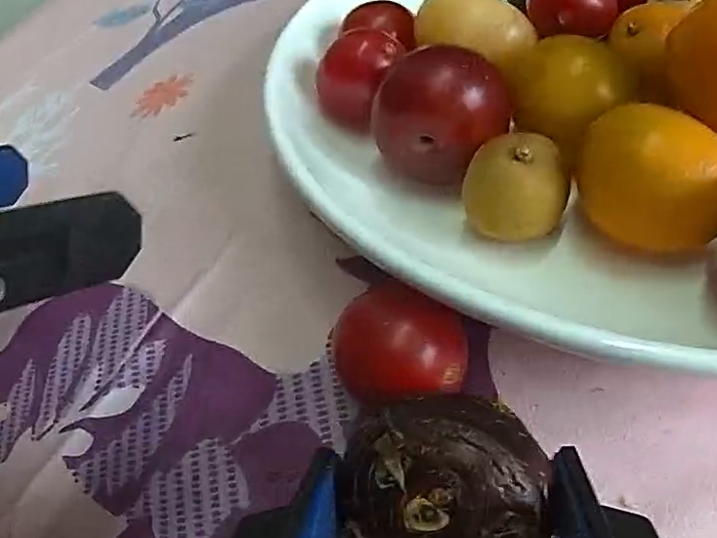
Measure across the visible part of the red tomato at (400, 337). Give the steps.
Physical size ≈ 2.9 cm
Edge pixels: (330, 346), (465, 330)
Size in the image = √((465 - 330)² + (346 - 330)²) = 136 px
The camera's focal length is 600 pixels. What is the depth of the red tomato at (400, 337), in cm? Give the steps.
Depth = focal length × physical size / size in the image = 600 × 2.9 / 136 = 12.8 cm
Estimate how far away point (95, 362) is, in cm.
16.1
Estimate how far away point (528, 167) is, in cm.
13.6
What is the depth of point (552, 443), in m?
0.132
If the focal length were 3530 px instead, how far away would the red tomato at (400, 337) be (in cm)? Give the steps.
Depth = focal length × physical size / size in the image = 3530 × 2.9 / 136 = 75.3 cm
